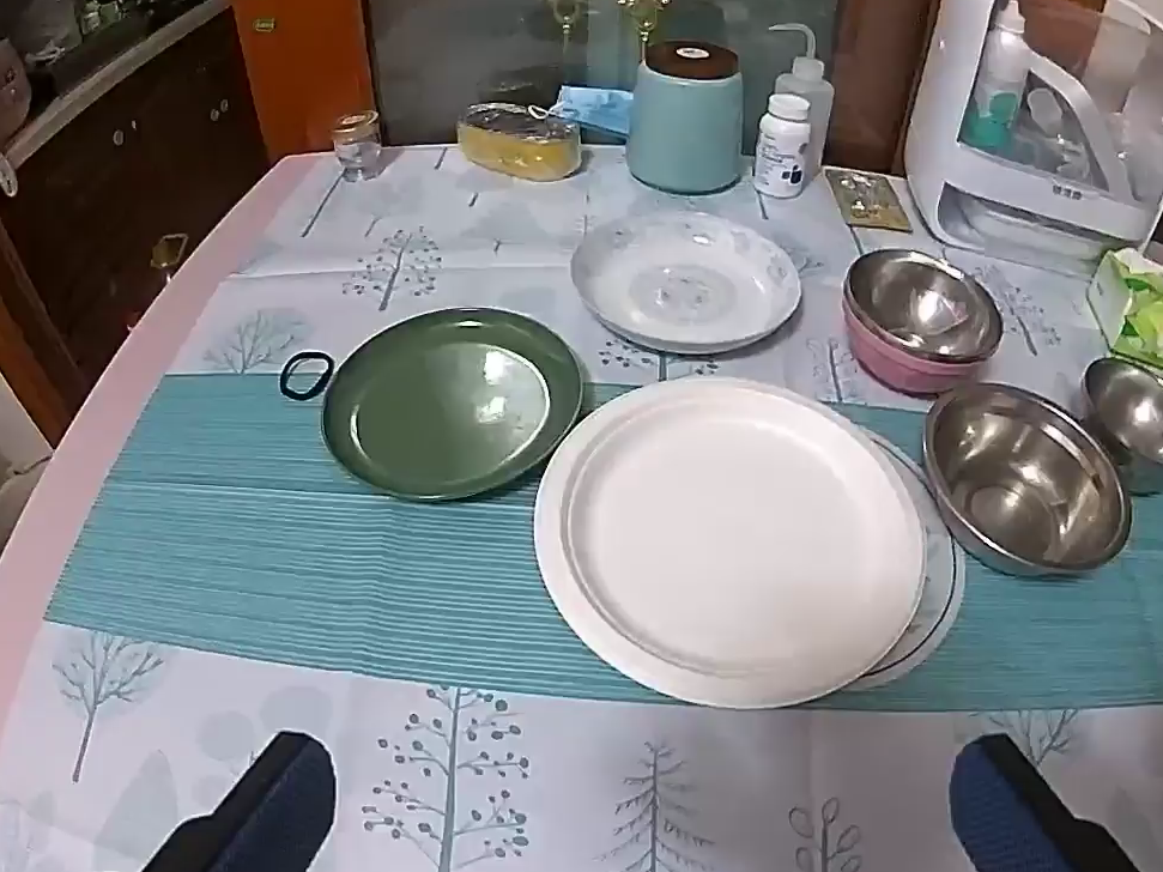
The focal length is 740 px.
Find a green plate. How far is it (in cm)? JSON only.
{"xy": [449, 405], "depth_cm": 47.1}
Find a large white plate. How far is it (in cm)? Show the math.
Position in the image: (730, 545)
Opposite edges: (535, 519), (923, 567)
Apparent size = sqrt((923 - 535)^2 + (567 - 519)^2) = 391 px
Real size: about 23.0 cm
Depth = focal length * real size / apparent size = 740 * 23.0 / 391 = 43.5 cm
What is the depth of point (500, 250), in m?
0.593
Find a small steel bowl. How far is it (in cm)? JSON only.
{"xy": [1029, 491], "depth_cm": 45.4}
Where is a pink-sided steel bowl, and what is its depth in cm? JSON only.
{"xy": [922, 324], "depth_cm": 50.8}
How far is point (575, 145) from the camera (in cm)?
65.5
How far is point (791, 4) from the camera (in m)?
0.614
